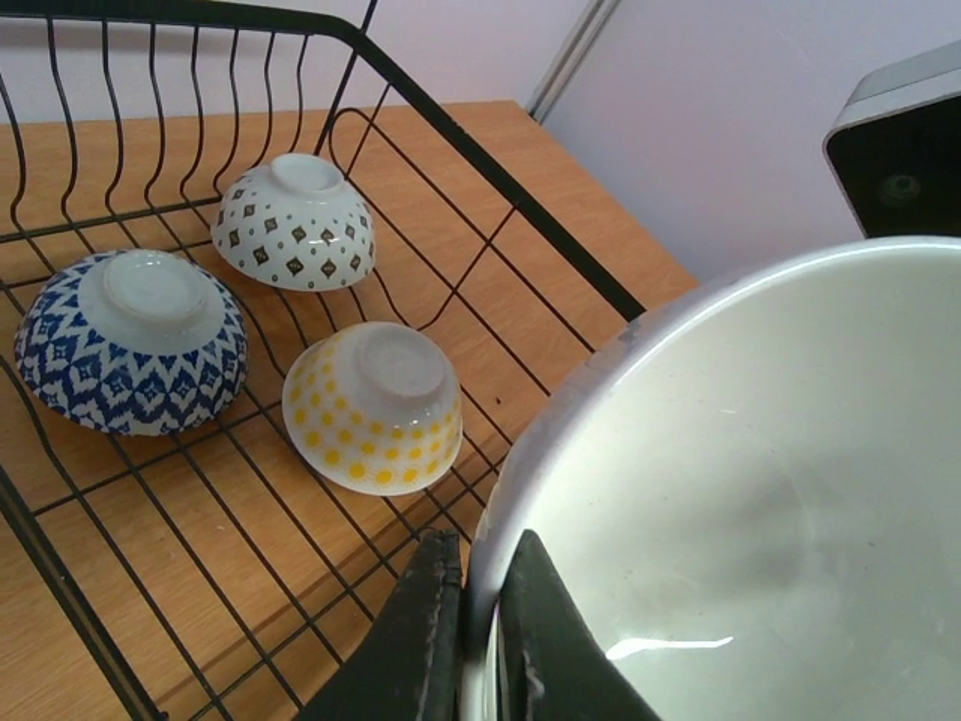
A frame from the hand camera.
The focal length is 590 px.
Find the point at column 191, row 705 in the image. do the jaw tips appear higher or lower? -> higher
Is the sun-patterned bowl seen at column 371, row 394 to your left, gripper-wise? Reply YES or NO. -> YES
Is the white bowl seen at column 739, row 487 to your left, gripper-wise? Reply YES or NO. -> NO
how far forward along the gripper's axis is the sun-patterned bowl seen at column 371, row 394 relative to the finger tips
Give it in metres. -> 0.217 metres
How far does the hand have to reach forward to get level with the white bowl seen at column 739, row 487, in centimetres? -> 4.0 centimetres
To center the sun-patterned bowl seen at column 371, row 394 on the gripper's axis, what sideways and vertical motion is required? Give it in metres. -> 0.063 metres to the left and 0.092 metres down
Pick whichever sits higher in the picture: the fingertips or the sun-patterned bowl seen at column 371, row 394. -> the sun-patterned bowl seen at column 371, row 394
